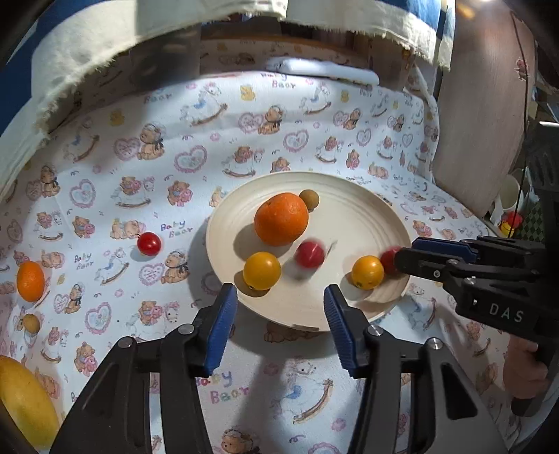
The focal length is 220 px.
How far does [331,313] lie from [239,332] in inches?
3.16

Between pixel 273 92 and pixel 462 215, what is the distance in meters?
0.370

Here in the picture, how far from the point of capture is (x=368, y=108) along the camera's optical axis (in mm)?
260

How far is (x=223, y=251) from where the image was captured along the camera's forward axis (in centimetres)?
18.2

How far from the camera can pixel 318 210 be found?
9.36 inches

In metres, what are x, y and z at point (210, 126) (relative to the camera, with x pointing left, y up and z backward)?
(0.068, 0.106, -0.189)

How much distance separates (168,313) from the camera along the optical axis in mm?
151

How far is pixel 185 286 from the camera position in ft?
0.559

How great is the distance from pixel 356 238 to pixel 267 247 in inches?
3.64

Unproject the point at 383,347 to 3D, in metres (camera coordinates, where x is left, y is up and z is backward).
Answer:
(-0.038, -0.041, -0.063)

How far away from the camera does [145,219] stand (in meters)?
0.215

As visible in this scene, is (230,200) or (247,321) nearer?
(247,321)

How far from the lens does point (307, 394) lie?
11.4 centimetres

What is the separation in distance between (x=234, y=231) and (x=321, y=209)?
0.100 metres

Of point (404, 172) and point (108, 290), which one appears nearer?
point (108, 290)

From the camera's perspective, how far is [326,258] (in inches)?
7.57

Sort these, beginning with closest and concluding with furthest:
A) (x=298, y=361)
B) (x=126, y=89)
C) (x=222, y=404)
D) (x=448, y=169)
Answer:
(x=222, y=404) < (x=298, y=361) < (x=126, y=89) < (x=448, y=169)

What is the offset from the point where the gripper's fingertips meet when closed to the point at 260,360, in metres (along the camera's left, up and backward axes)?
(0.013, -0.055, -0.001)

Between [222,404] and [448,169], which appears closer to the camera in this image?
[222,404]

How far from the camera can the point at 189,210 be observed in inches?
9.26

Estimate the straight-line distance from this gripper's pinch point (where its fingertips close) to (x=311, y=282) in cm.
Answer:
5.2

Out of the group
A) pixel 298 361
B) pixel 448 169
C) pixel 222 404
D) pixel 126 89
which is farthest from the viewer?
pixel 448 169

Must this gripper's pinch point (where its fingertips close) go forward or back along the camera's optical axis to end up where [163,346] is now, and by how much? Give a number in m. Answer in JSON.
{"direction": "back", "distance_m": 0.069}

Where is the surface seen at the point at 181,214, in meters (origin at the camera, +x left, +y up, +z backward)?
(0.113, 0.022, -0.231)

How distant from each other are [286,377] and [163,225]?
200 millimetres

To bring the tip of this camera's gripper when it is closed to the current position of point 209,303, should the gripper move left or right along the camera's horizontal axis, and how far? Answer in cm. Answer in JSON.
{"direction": "left", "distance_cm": 5.6}

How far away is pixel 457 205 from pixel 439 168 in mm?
96
